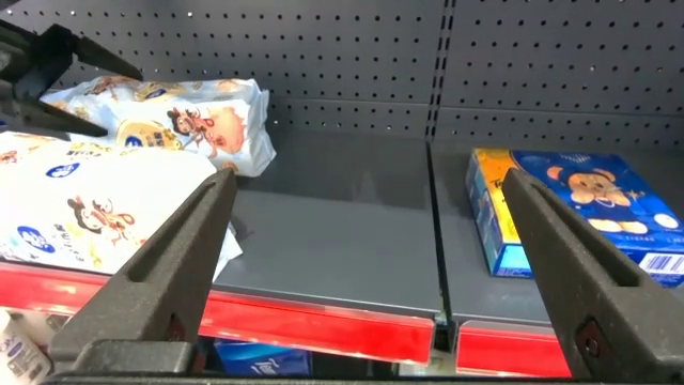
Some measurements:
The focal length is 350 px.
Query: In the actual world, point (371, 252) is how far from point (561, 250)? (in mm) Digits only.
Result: 262
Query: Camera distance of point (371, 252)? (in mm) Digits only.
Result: 347
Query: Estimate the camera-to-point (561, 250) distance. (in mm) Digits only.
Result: 90
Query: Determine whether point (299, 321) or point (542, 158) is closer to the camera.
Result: point (299, 321)
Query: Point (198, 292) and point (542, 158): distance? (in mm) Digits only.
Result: 395
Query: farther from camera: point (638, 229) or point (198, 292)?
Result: point (638, 229)
